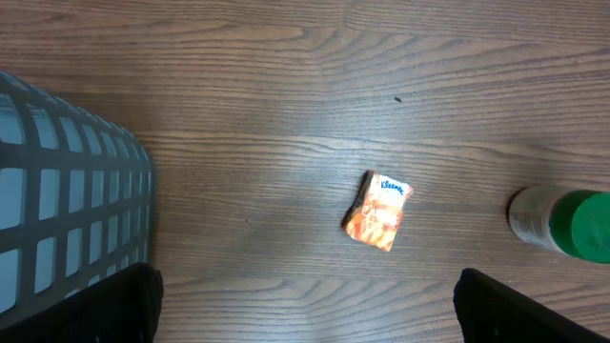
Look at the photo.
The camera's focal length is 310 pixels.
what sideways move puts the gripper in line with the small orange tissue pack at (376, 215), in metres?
Right by 0.073 metres
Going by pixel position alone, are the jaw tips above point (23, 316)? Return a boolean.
True
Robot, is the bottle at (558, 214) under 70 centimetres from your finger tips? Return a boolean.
True
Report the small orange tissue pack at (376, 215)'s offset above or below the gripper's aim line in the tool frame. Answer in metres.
Down by 0.111 metres
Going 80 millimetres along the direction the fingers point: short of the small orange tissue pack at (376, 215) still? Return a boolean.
True
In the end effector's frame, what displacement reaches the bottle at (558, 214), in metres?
Right by 0.241 metres, then down by 0.093 metres, then forward by 0.175 metres
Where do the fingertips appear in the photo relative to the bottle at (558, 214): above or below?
Below
